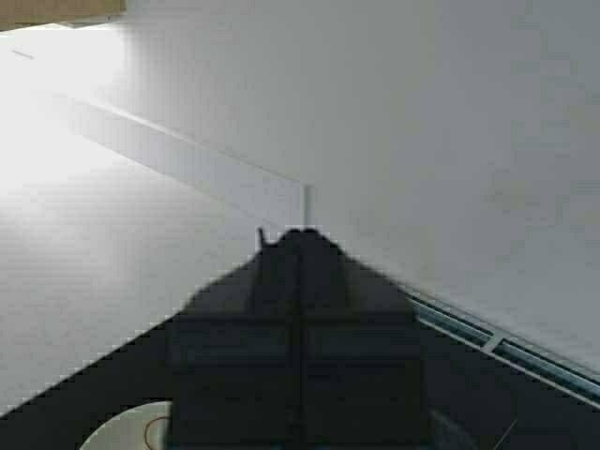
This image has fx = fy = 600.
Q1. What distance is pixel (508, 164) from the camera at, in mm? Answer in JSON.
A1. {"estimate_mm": 696}

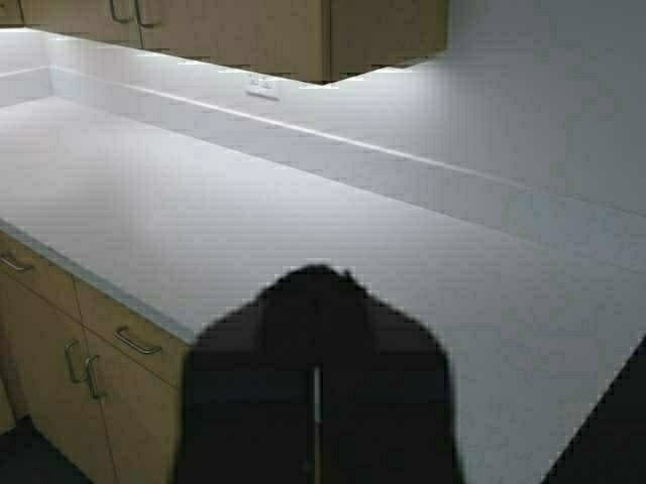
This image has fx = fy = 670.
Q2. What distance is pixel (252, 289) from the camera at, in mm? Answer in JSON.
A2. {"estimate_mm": 1046}

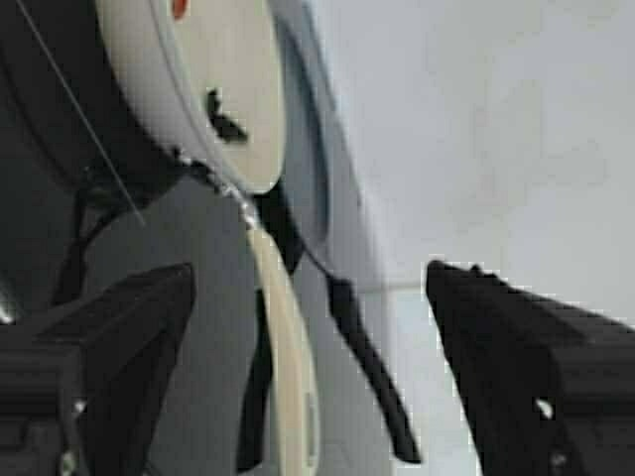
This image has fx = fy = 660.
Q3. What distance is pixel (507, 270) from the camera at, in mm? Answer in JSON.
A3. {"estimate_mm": 863}

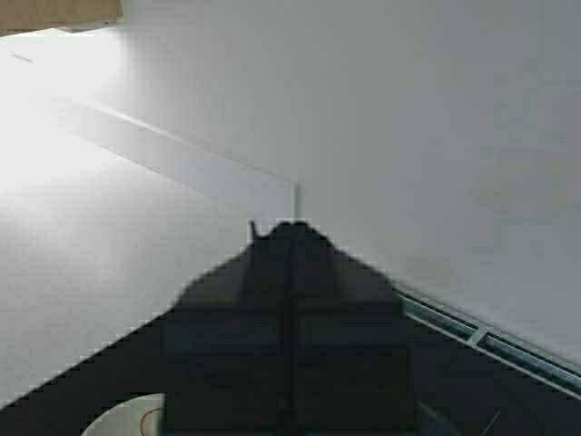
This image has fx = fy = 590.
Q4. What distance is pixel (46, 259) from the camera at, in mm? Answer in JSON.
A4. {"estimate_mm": 915}

